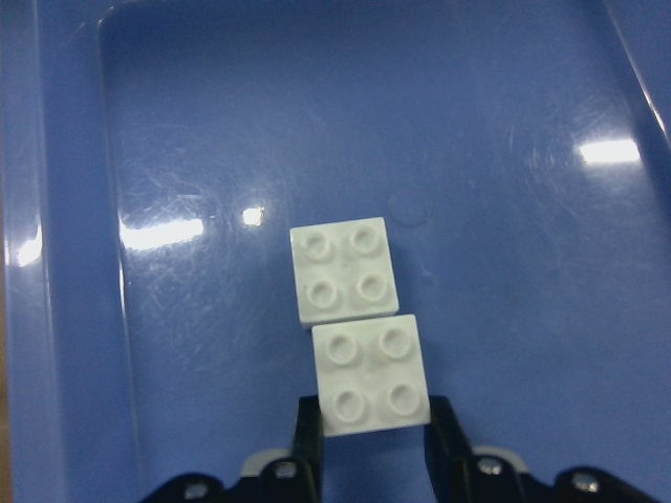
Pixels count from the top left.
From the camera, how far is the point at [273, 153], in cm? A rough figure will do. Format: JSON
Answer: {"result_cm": 19}
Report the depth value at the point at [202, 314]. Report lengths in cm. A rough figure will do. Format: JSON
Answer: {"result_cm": 17}
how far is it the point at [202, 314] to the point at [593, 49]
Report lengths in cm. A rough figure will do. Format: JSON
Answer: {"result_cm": 19}
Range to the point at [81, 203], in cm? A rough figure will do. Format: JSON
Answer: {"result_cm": 17}
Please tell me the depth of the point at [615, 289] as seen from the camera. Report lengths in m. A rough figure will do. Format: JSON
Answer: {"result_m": 0.17}
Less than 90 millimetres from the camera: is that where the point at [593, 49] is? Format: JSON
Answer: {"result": false}
